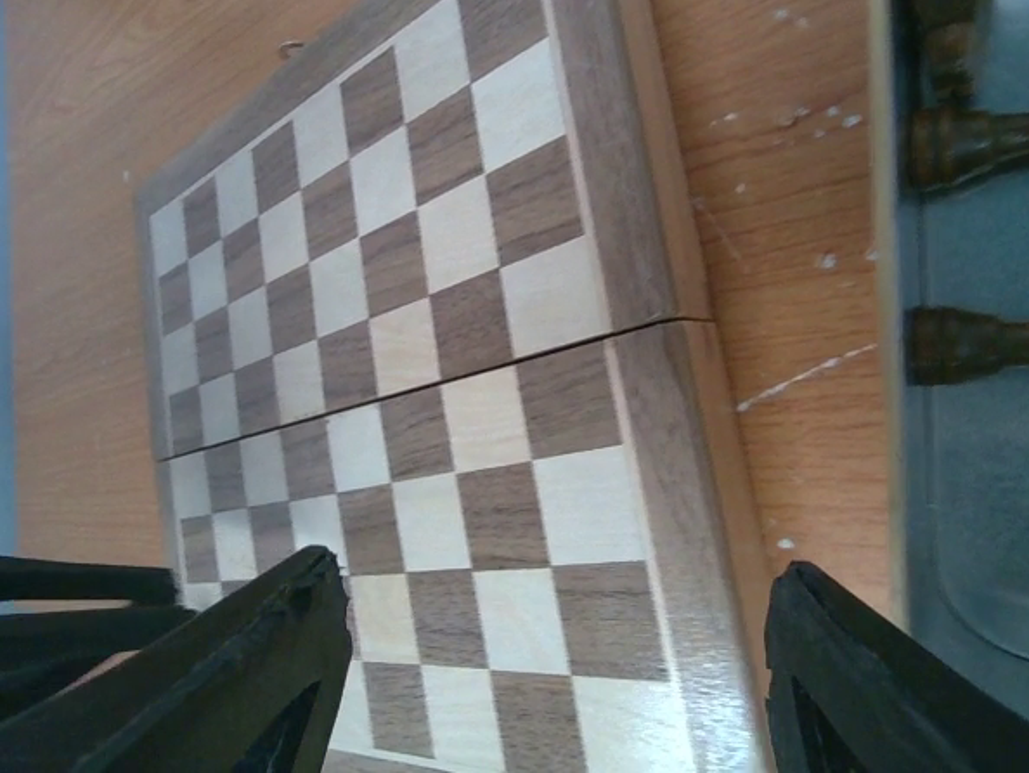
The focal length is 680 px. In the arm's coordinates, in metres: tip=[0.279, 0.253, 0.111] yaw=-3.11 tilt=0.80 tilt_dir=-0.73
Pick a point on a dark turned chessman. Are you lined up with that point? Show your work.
Dark turned chessman: at (957, 347)
Spot straight below the gripper: (796, 488)
Offset right in the picture ~ 0.039 m
Offset up in the picture ~ 0.035 m
Picture right, in the arm's axes = (cos(yaw), sin(yaw)) = (cos(-3.11), sin(-3.11)) = (-1.000, -0.032)
Picture up, in the arm's axes = (-sin(yaw), cos(yaw)) = (0.032, -1.000)
Move = offset right * picture right + offset up * picture up = 0.039 * (-1.000, -0.032) + 0.035 * (0.032, -1.000) = (-0.038, -0.036) m
Target = tip + move = (0.279, 0.253) + (-0.038, -0.036) = (0.241, 0.217) m
Distance to move = sqrt((-0.038)**2 + (-0.036)**2) = 0.052 m
Lined up (within 0.02 m)? 0.052 >= 0.02, so no
